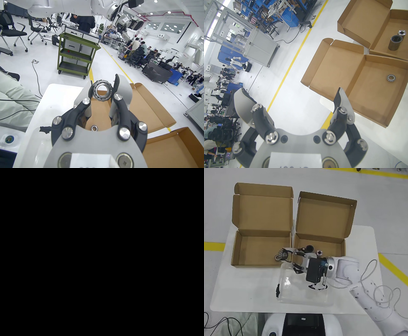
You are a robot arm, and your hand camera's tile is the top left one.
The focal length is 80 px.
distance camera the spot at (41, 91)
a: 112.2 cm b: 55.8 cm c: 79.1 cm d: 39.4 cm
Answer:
a
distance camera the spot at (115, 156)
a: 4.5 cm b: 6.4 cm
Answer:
a
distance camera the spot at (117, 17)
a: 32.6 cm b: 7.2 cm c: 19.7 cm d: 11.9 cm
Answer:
a
